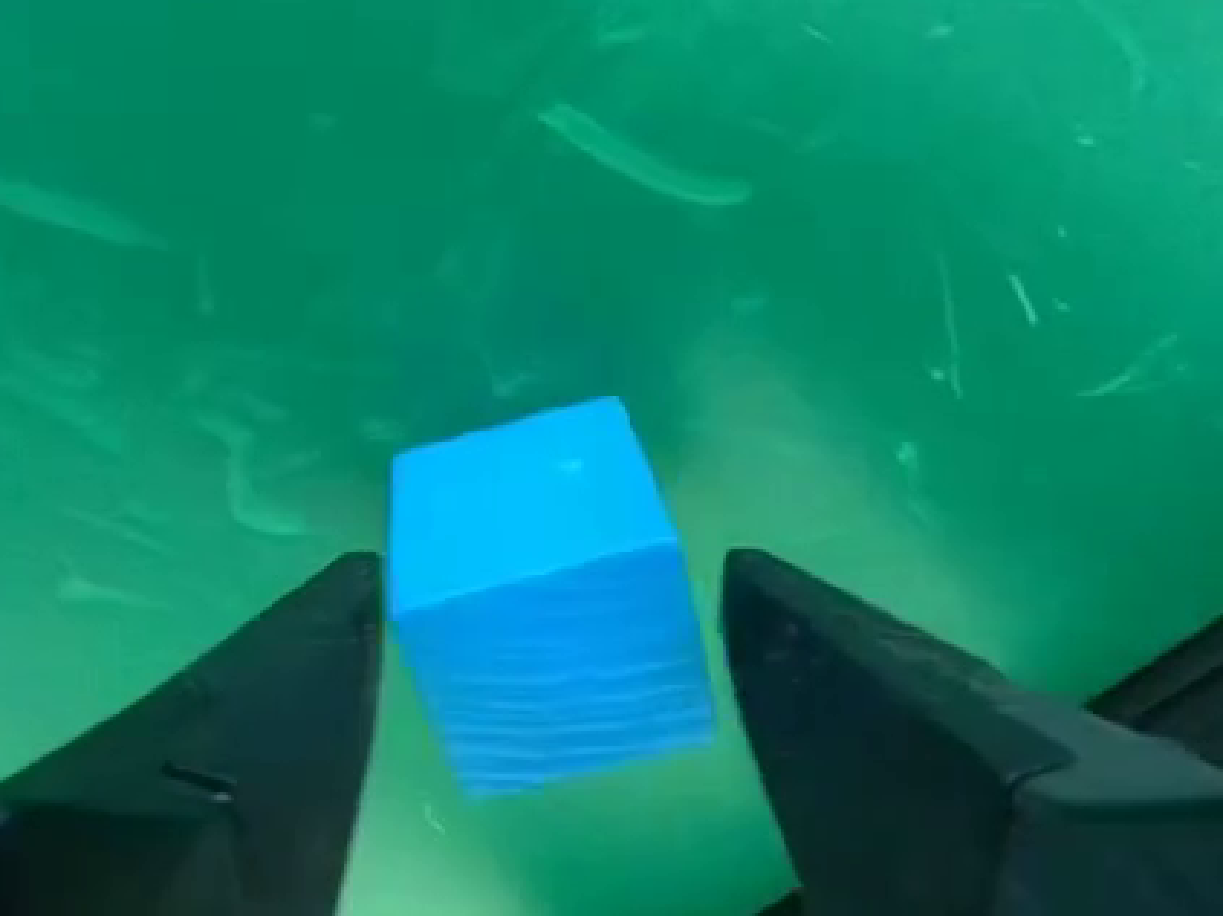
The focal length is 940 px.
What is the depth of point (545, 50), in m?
0.10
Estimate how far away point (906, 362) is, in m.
0.12
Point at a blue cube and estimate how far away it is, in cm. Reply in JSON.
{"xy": [542, 593], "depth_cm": 9.9}
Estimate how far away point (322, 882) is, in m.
0.08
